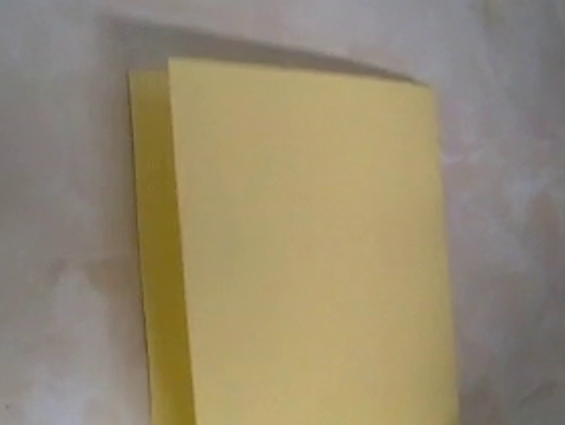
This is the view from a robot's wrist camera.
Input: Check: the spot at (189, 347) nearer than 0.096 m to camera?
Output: nope
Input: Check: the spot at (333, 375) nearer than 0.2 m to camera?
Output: yep
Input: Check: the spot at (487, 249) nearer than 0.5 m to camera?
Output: yep
